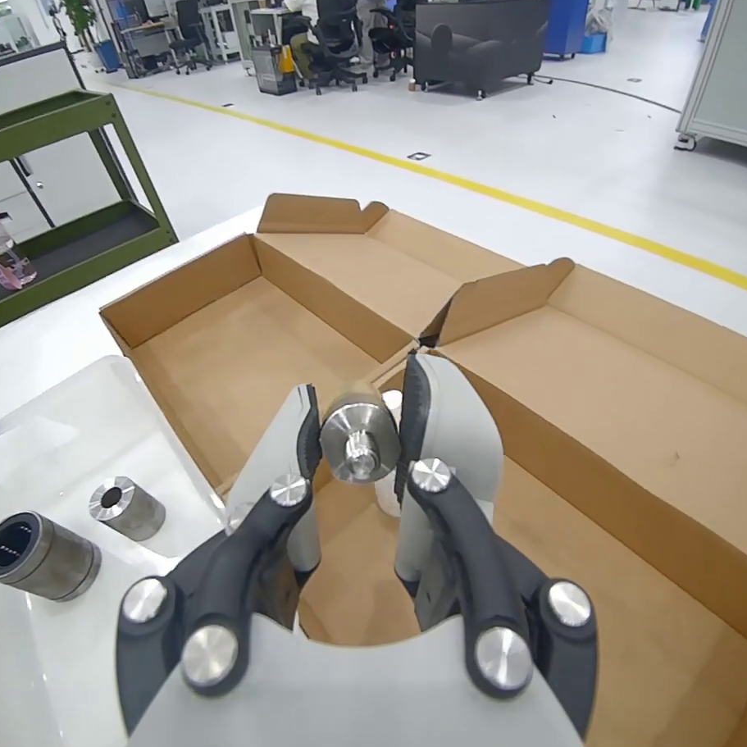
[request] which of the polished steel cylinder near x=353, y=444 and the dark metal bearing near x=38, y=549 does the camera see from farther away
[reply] the dark metal bearing
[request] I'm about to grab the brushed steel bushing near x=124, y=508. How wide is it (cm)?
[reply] I'd put it at 3.9 cm.
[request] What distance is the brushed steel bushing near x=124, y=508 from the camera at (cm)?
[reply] 30.3 cm.
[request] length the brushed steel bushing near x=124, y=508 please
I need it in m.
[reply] Best guess, 0.059 m.
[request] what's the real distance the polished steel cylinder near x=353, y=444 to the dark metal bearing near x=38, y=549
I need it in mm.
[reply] It's about 301 mm.
